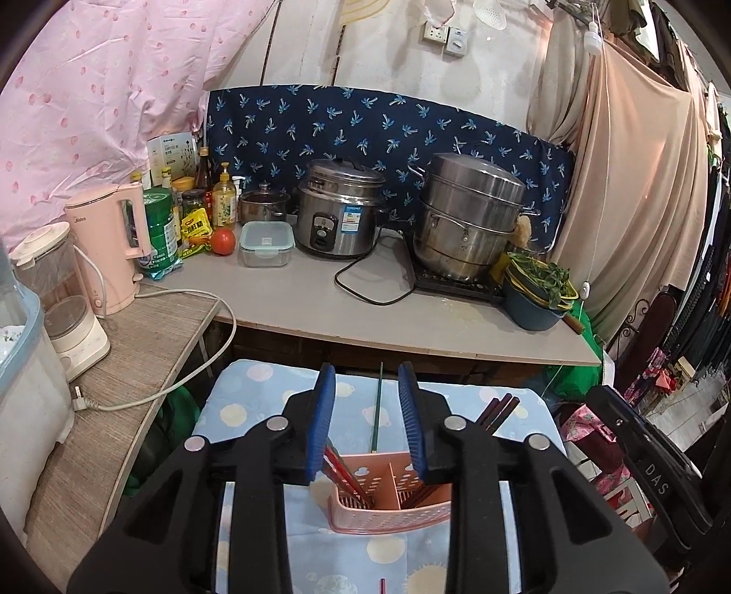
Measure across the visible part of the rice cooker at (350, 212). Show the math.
True size ~ 23.6 cm
Edges: (299, 200), (379, 219)
Size in pixels = sqrt((379 - 299)**2 + (219 - 200)**2) = 82 px
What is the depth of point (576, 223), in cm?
84.9
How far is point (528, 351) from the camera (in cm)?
62.6
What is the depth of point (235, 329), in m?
0.496
